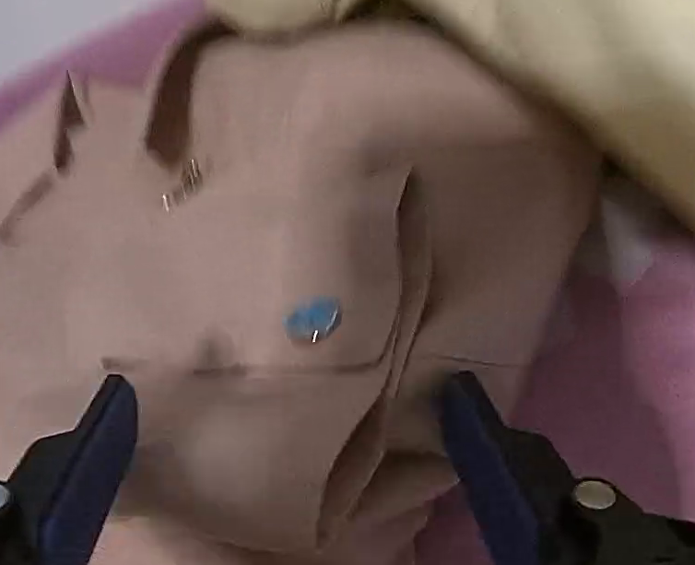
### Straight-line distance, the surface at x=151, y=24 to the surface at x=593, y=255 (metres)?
roughly 0.344m

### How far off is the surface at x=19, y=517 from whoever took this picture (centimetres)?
roughly 6.7cm

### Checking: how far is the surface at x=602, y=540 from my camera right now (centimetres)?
roughly 6.7cm

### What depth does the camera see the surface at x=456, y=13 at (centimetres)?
roughly 13.5cm

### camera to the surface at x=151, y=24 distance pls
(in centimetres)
roughly 36.1cm

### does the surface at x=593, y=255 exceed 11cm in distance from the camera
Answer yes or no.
yes

